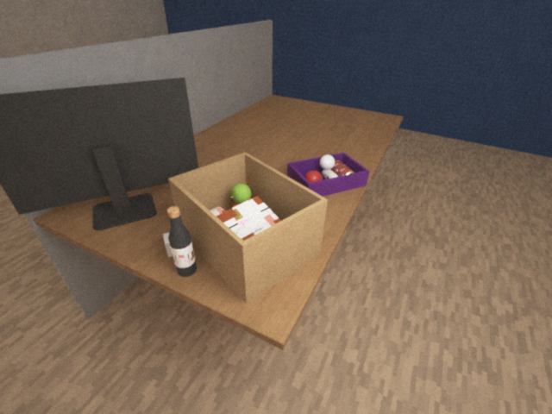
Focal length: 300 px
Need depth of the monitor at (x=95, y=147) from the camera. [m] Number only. 0.989
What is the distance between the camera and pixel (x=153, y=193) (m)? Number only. 1.275
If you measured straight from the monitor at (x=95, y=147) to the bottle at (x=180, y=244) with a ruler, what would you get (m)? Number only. 0.471
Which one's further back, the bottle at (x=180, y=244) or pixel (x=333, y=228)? pixel (x=333, y=228)
